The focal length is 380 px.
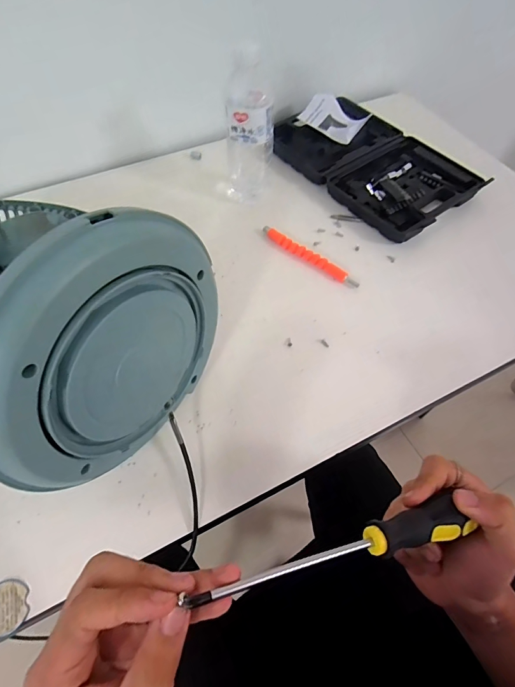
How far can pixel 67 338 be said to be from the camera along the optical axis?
0.252m

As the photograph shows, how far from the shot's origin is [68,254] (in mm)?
239

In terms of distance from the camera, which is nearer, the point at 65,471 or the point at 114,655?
the point at 114,655

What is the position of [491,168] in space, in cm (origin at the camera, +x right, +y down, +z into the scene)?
(41.4, -31.0, 67.2)

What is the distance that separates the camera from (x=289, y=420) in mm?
439

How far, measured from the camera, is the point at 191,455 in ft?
1.355

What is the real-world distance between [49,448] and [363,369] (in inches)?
13.50

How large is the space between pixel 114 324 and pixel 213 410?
0.190 m

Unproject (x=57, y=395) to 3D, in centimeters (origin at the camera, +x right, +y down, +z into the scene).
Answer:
(-13.9, 3.6, 26.3)

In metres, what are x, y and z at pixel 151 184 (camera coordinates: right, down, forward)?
(-0.174, -0.260, 0.621)

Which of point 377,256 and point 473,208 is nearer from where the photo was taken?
point 377,256

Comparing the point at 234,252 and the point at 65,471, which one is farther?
the point at 234,252

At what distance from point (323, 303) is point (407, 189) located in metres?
0.257

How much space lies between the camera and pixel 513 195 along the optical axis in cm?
65.7

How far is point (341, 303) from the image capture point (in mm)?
517

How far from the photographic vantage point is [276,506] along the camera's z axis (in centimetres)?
107.9

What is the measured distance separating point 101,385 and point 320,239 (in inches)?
15.84

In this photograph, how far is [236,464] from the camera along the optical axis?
413mm

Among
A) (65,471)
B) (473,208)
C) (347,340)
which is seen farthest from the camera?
(473,208)

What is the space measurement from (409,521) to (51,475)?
0.265 m

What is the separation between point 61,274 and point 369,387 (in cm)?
35.1

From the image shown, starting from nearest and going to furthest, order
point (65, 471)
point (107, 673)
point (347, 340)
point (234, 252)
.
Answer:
point (107, 673) → point (65, 471) → point (347, 340) → point (234, 252)

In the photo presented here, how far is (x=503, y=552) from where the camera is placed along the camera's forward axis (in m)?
0.262
